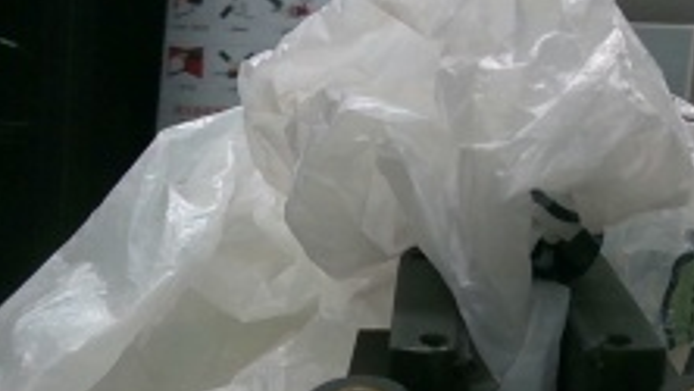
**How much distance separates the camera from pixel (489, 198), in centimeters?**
9.2 cm

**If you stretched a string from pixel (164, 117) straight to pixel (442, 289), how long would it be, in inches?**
72.1 in

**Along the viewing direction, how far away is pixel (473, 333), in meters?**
0.092 m

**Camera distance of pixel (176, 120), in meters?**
1.846 m

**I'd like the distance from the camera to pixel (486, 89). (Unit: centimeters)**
10.0 cm

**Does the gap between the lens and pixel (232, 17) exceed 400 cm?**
no

